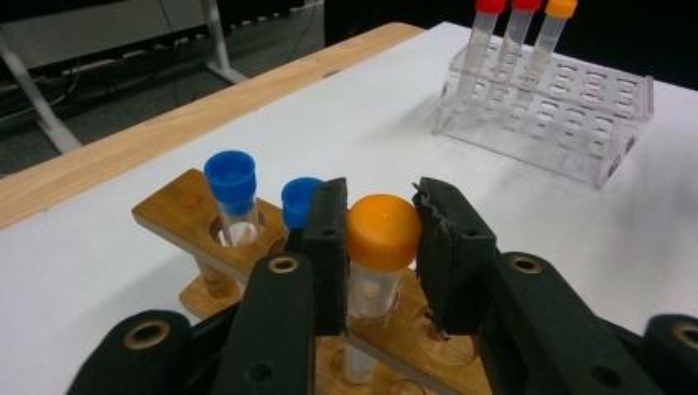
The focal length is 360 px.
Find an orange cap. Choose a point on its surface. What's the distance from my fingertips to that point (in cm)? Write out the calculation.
Where the fingertips would meet: pixel (379, 221), depth: about 11.4 cm
Orange cap: pixel (384, 226), depth: about 9.0 cm
Ahead = object depth - fingertip depth = 9.0 - 11.4 = -2.4 cm
Right of the fingertips: about -0.1 cm
Down from the fingertips: about 0.0 cm
Distance = sqrt(ahead^2 + right^2 + down^2) = sqrt((-2.4)^2 + (-0.1)^2 + 0.0^2) = 2.4 cm
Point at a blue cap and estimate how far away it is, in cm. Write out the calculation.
Pixel: (298, 190)
Edge pixels: (286, 225), (305, 178)
Size in pixels = sqrt((305 - 286)^2 + (225 - 178)^2) = 51 px
Physical size: about 1.5 cm
Depth = focal length * physical size / size in pixels = 360 * 1.5 / 51 = 10.6 cm
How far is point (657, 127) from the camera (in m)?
0.378
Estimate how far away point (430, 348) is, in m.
0.115
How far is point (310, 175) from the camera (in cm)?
30.5
